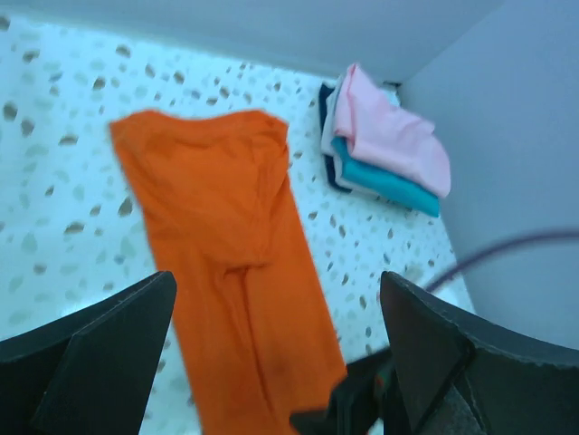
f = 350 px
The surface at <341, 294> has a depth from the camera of 21.3 in.
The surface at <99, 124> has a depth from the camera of 16.8 in.
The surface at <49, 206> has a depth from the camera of 14.6 in.
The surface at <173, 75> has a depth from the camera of 19.9 in.
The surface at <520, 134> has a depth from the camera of 26.4 in.
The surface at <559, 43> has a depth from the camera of 24.0 in.
